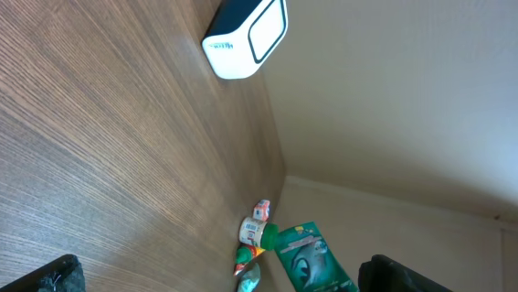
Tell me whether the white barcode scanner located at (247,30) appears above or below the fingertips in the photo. The white barcode scanner located at (247,30) appears above the fingertips in the photo.
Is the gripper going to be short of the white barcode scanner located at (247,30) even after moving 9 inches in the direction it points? Yes.
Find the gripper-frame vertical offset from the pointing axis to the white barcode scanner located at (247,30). The gripper should go 2.4 inches up.
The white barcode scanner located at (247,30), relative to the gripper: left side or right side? That's right.
